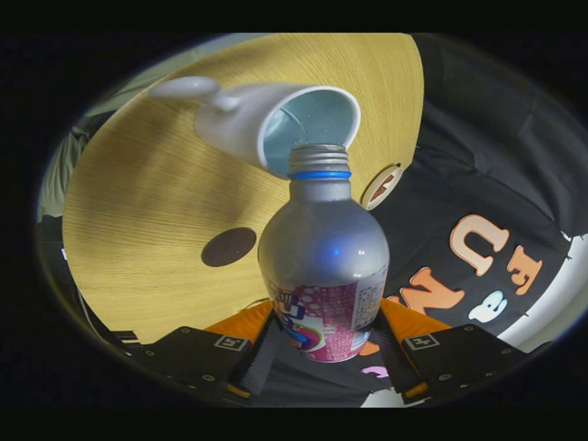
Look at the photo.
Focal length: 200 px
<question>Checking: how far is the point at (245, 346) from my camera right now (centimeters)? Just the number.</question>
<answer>7.0</answer>
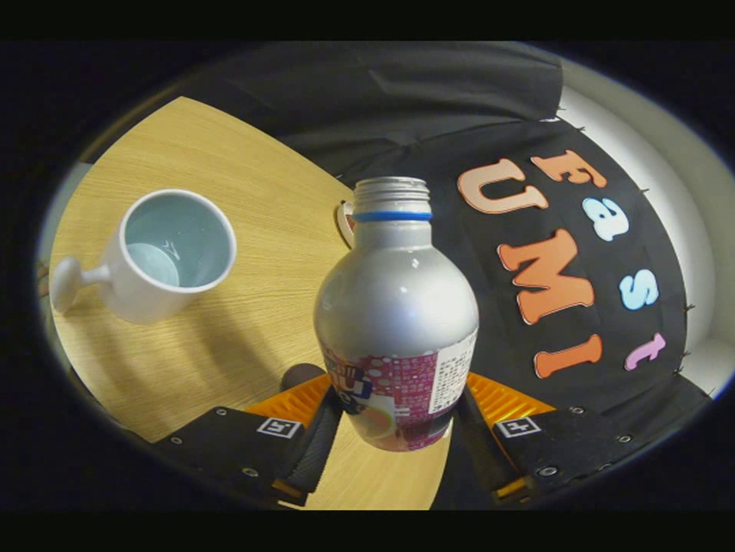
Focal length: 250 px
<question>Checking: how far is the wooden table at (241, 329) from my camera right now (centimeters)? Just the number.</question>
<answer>24.8</answer>
